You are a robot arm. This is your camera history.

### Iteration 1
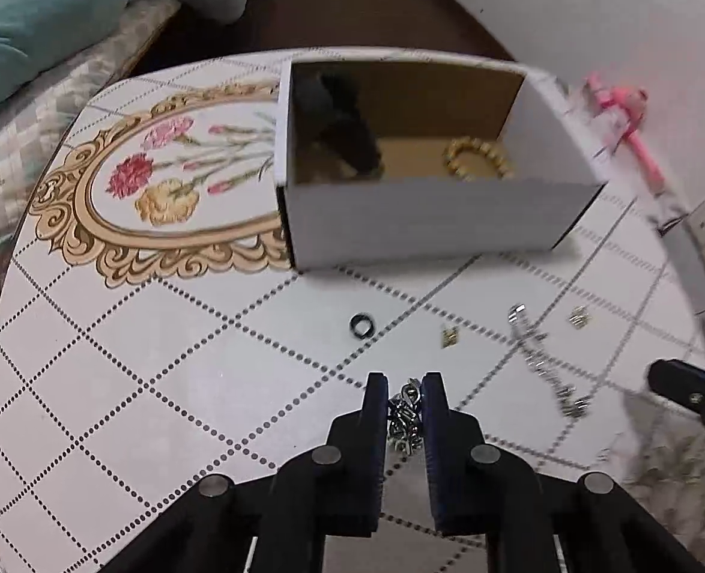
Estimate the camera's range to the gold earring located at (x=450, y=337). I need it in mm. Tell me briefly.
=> 198 mm or so.
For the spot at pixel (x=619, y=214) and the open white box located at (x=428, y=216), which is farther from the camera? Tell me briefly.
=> I'd go with the spot at pixel (x=619, y=214).

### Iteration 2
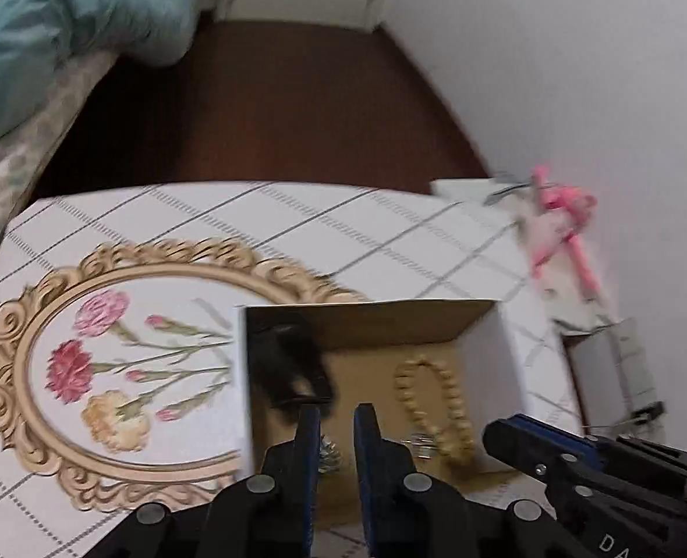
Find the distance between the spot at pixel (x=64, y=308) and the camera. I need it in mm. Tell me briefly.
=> Roughly 222 mm from the viewpoint.
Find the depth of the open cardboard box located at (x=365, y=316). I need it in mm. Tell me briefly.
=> It's about 218 mm away.
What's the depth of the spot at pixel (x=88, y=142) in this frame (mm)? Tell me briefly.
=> 882 mm.
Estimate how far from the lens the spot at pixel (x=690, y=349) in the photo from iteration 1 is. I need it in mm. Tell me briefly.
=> Around 194 mm.
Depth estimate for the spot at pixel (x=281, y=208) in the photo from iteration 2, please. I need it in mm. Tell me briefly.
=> It's 319 mm away.
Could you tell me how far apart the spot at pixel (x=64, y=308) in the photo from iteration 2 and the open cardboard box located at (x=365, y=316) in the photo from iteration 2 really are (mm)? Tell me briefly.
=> Somewhere around 236 mm.
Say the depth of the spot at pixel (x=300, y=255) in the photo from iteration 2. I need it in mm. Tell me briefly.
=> It's about 297 mm away.
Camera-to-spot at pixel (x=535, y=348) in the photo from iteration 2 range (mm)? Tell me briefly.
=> The depth is 309 mm.
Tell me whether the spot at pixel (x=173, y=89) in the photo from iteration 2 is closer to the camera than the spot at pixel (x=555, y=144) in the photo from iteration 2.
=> no
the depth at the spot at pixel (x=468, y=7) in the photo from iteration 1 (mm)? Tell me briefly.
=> 1307 mm, roughly.
